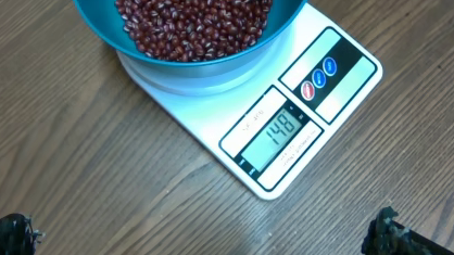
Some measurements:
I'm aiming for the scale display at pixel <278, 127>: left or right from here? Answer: Right!
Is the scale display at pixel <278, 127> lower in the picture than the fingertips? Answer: No.
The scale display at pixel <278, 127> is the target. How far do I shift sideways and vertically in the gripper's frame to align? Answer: Move 5.9 cm right and 6.3 cm down.
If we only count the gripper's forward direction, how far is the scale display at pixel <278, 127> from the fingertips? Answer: 17.4 cm ahead.
